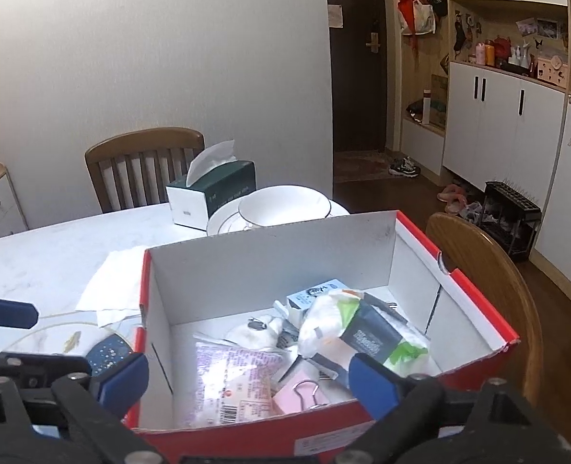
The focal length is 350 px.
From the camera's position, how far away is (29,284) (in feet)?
1.547

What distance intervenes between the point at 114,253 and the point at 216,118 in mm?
843

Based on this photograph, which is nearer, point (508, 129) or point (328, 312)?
point (328, 312)

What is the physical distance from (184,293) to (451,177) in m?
2.584

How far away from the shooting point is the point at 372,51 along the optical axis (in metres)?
2.749

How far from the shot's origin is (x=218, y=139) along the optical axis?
1283 millimetres

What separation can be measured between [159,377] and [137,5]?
1.208 metres

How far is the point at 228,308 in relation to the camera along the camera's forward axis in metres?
0.400

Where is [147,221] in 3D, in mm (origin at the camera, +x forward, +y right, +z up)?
(628, -254, 24)

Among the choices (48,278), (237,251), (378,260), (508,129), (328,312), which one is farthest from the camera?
(508,129)

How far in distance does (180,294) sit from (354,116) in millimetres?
2934

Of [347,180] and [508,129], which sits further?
[347,180]

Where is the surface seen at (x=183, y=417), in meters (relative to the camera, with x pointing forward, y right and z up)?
(0.287, -0.092, -0.169)

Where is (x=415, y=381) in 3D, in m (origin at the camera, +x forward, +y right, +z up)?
(0.091, 0.038, -0.042)

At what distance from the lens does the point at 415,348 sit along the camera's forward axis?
253 mm

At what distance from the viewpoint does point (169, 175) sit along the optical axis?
4.098ft

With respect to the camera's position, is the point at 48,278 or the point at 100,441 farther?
the point at 48,278

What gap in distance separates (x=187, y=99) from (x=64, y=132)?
47.4 cm

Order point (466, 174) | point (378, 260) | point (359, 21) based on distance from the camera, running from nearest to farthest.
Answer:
point (378, 260), point (466, 174), point (359, 21)

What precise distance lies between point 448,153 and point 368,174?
672mm

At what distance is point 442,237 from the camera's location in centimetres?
57.5

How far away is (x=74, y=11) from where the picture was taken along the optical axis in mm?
901

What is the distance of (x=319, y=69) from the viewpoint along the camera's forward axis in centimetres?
124.4
